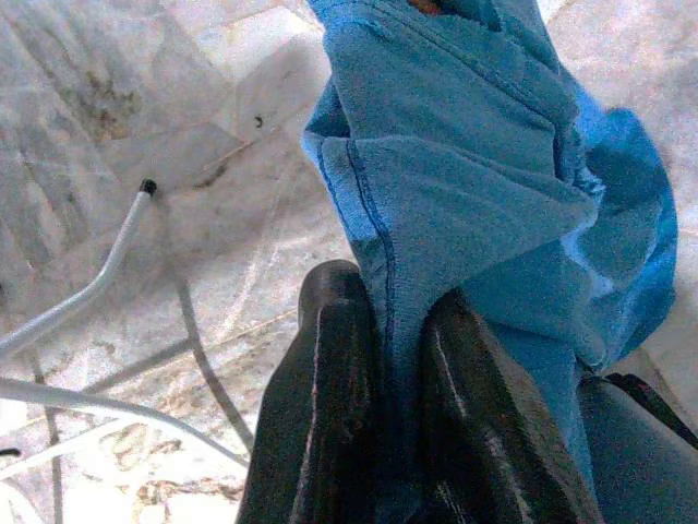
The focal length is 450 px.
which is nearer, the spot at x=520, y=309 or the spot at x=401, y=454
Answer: The spot at x=401, y=454
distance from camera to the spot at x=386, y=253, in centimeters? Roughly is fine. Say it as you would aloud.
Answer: Seven centimetres
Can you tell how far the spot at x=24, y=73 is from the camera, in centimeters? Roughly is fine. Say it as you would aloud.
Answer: One hundred centimetres
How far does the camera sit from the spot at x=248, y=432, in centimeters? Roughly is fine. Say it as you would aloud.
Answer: Eighty centimetres
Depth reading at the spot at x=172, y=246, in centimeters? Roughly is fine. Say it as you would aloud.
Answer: Eighty-six centimetres
